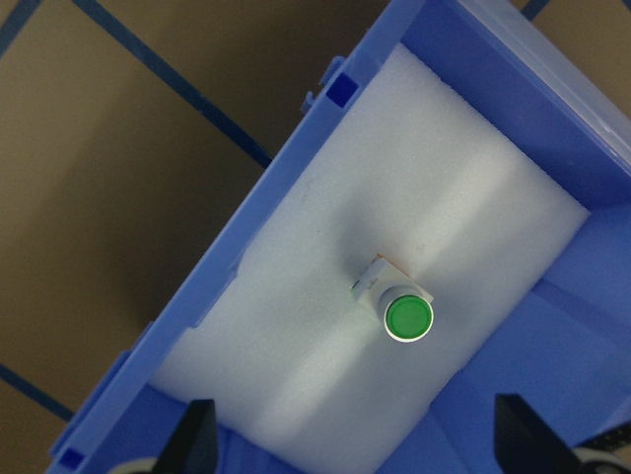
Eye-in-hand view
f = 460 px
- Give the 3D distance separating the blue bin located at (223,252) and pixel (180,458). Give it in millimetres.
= 97
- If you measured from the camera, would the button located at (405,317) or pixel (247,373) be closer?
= button located at (405,317)
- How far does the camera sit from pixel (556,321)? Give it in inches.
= 11.6
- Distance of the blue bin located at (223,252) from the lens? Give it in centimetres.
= 19.6
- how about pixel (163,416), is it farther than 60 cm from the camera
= no
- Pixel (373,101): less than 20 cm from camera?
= no
